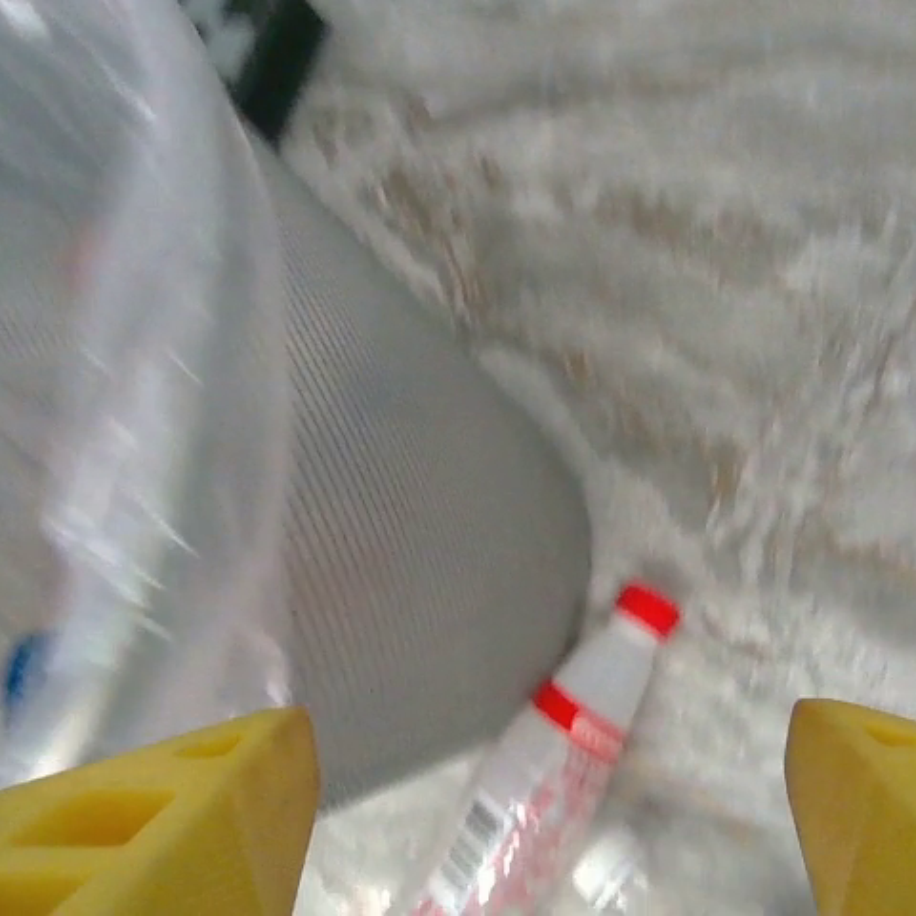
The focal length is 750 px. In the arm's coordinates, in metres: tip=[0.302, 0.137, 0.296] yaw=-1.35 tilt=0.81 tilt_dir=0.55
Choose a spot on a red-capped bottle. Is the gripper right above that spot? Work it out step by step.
Red-capped bottle: at (571, 735)
Spot straight below the gripper: (745, 706)
Error right in the picture ≈ -0.071 m
Error up in the picture ≈ -0.011 m
Picture right, in the arm's axes = (cos(yaw), sin(yaw)) = (cos(-1.35), sin(-1.35)) = (0.219, -0.976)
Picture up, in the arm's axes = (-sin(yaw), cos(yaw)) = (0.976, 0.219)
Move = error right × picture right + error up × picture up = -0.071 × (0.219, -0.976) + (-0.011) × (0.976, 0.219) = (-0.026, 0.067) m
Target = tip + move = (0.302, 0.137) + (-0.026, 0.067) = (0.276, 0.204) m
Length of the move = √((-0.026)² + 0.067²) = 0.072 m
Lined up (within 0.02 m)? 0.072 ≥ 0.02, so no
